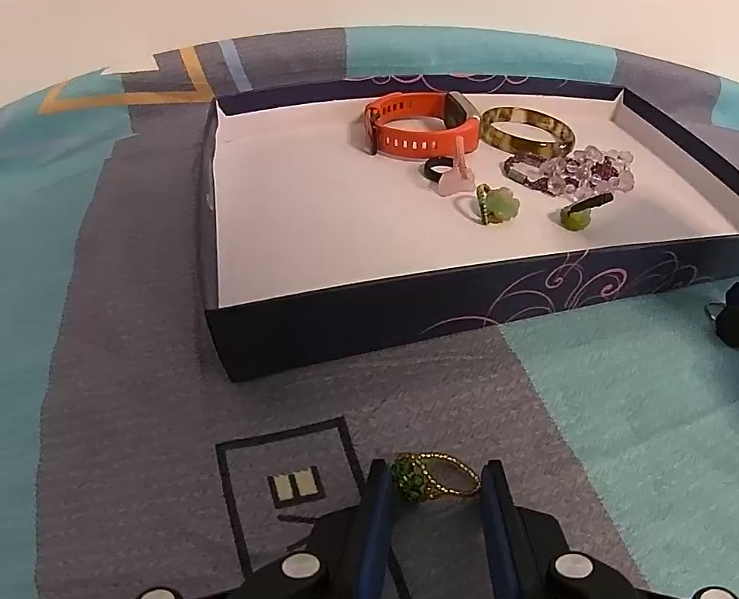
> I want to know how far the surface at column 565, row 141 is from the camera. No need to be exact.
around 28 cm
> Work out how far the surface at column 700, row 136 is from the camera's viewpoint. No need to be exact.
around 32 cm
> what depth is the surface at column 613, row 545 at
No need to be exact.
around 11 cm
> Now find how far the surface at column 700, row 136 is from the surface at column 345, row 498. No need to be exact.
around 41 cm
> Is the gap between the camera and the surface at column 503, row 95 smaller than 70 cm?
yes
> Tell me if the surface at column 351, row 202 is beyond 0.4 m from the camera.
no
